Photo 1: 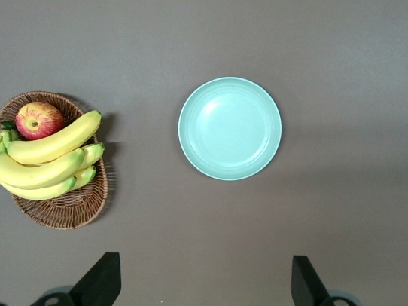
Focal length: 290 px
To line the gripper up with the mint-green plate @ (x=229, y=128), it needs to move 1.9 cm to the right.
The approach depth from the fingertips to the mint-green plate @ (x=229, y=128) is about 42.4 cm.
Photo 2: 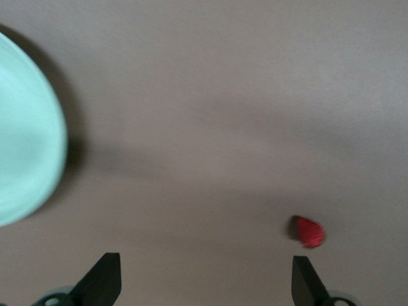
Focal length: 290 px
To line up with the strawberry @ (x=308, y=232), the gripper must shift right.
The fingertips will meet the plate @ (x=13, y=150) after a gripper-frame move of 19.5 cm to the left, 6.2 cm up and 12.1 cm forward.
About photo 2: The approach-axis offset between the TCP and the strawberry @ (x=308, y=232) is 16.8 cm.
